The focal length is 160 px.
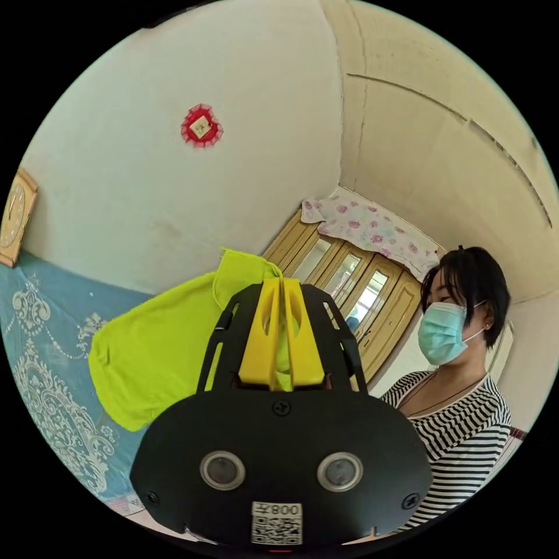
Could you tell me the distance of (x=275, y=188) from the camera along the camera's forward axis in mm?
1304

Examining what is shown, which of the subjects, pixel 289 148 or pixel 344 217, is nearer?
pixel 289 148

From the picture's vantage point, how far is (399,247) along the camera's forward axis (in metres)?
1.330

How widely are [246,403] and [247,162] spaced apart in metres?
1.266

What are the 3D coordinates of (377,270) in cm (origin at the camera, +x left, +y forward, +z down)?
(-96.1, 145.8, -14.1)

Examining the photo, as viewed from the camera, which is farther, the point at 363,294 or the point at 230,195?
the point at 363,294

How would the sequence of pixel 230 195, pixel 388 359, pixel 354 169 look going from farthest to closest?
1. pixel 354 169
2. pixel 388 359
3. pixel 230 195

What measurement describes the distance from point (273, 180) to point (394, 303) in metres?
1.588

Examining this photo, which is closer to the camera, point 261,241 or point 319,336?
point 319,336

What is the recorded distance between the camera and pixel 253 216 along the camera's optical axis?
1323mm

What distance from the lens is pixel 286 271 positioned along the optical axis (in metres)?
1.654

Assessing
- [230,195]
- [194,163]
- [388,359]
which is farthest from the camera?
[388,359]

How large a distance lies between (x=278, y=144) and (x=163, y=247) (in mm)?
1113

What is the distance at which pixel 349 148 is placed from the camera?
1.461 metres

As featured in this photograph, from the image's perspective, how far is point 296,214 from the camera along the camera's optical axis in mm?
1754

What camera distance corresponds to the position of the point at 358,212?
1589 mm

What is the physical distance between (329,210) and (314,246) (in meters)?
0.490

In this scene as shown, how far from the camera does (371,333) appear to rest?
4.533 feet

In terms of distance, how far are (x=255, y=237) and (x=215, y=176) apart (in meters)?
0.748

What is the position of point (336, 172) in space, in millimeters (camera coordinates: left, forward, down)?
(-764, 1856, -1535)

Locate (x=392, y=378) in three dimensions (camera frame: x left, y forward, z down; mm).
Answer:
(-1048, 1164, 883)

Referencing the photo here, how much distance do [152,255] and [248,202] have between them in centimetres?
80.7

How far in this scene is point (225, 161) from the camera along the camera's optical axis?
2.646ft
